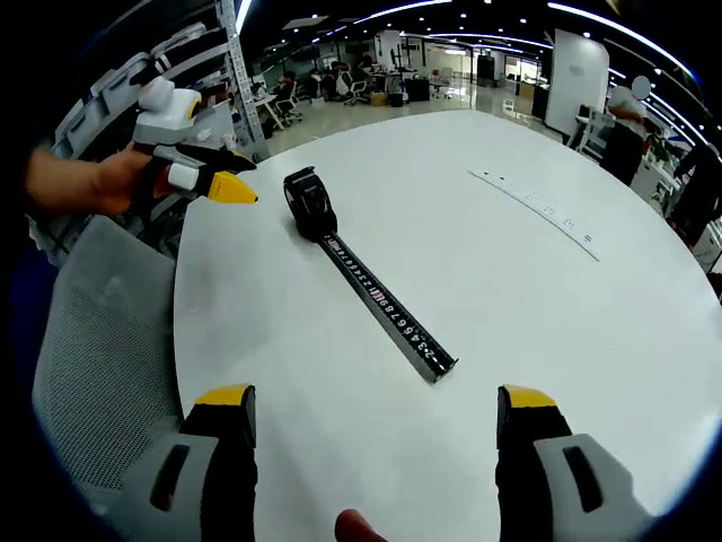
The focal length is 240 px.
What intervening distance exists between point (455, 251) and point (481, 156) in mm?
341

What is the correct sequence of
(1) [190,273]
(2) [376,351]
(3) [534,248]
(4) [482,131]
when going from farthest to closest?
1. (4) [482,131]
2. (1) [190,273]
3. (3) [534,248]
4. (2) [376,351]

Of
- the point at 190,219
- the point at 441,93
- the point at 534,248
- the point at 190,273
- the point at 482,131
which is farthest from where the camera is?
the point at 441,93

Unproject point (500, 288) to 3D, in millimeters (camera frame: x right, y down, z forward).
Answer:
(146, 12, 241)

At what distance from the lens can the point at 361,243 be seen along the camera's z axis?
1.006ft

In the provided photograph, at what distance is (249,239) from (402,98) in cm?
466.9

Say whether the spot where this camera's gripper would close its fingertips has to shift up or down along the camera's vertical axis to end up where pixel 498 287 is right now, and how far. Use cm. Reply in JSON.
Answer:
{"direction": "up", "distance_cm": 5.1}

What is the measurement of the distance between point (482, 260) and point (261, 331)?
269 millimetres

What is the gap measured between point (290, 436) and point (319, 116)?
15.836ft

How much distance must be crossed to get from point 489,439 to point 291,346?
20.6cm

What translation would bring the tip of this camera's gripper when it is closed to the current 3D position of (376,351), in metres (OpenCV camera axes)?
(0.002, 0.007, 0.088)

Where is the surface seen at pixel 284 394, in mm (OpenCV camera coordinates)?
(-79, 109, 194)

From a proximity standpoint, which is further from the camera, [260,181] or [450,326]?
[260,181]

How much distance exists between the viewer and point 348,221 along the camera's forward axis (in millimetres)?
338

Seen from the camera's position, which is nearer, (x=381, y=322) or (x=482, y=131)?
(x=381, y=322)

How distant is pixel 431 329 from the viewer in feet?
0.729

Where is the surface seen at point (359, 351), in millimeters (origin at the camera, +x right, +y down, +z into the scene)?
(-10, 69, 216)

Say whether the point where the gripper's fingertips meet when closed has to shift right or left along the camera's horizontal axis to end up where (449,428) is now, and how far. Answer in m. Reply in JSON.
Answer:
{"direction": "right", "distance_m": 0.062}

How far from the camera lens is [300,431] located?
171 millimetres

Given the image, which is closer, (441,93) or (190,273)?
(190,273)

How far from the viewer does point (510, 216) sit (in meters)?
0.318

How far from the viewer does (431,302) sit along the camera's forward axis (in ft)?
0.792

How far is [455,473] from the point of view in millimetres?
135

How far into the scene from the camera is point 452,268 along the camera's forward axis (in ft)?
0.873

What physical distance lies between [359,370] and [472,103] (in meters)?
5.561

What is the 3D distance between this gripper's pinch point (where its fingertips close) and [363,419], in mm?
77

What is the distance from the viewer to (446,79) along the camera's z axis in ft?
12.646
